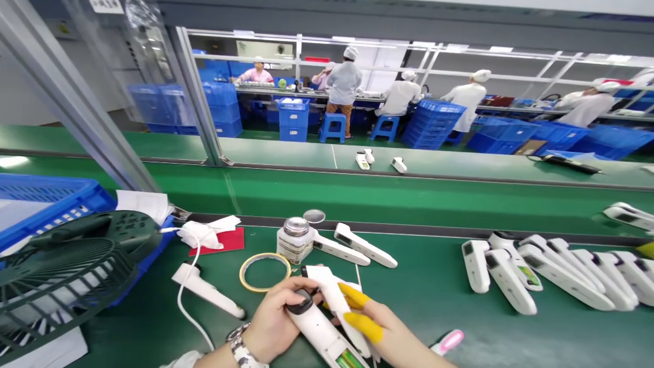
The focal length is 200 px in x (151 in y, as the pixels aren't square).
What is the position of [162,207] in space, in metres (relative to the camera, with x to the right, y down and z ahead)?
(-0.327, 0.060, 0.353)

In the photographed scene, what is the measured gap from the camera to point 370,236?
0.479 m

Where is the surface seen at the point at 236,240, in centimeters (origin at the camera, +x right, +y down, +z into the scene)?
(-19.2, 15.8, 38.0)

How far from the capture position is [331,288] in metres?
0.249

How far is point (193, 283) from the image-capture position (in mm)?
262

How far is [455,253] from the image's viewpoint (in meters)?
0.445

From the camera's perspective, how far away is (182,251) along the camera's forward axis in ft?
1.112

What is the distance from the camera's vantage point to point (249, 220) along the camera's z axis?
1.453 feet

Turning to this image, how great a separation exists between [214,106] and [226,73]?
1.808 m

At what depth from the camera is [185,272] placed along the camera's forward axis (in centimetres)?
27.4

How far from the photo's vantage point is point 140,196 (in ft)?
1.158

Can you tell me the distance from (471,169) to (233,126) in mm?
3093

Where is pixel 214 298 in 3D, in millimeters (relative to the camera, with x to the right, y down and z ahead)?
(-164, 221, 248)

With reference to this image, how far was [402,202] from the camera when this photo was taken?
72.5 centimetres

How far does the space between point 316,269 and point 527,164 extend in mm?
1381

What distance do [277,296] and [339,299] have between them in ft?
0.286
